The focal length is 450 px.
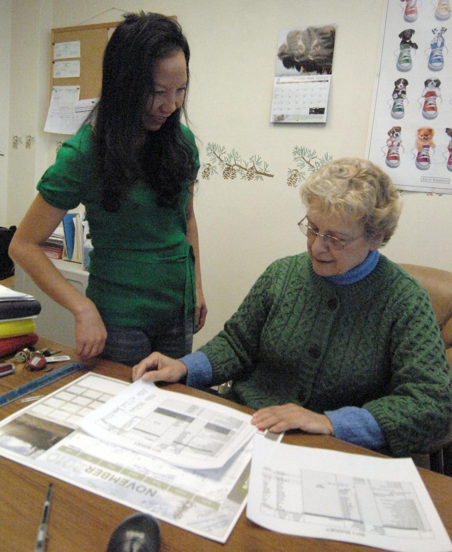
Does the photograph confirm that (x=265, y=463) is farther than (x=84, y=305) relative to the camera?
No

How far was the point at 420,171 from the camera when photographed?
1.84m

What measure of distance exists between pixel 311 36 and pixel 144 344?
1.55m

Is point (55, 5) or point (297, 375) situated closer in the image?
point (297, 375)

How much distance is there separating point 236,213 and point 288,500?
1.72m

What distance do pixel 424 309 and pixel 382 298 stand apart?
0.10 m

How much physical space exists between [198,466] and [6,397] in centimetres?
43

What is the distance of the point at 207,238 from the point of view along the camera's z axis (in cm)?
235

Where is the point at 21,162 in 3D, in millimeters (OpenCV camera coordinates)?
(-1285, -713, 2809)

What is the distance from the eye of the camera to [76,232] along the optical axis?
8.18 feet

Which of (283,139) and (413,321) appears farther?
(283,139)

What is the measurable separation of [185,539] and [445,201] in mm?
1688

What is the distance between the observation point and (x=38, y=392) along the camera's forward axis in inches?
36.3

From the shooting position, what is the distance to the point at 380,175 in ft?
3.45

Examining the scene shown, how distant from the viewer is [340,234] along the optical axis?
3.44 feet

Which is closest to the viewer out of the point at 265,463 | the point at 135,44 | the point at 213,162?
the point at 265,463

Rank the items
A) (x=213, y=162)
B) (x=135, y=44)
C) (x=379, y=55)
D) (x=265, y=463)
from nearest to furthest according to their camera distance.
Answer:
1. (x=265, y=463)
2. (x=135, y=44)
3. (x=379, y=55)
4. (x=213, y=162)

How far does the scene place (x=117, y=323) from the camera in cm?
116

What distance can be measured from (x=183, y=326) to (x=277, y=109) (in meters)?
1.26

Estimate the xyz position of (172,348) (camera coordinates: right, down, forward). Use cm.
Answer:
(-15, 21, 127)

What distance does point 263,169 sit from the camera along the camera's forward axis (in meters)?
2.15

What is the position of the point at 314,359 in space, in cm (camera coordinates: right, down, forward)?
(21, 20, 108)

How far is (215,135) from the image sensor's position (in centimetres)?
225
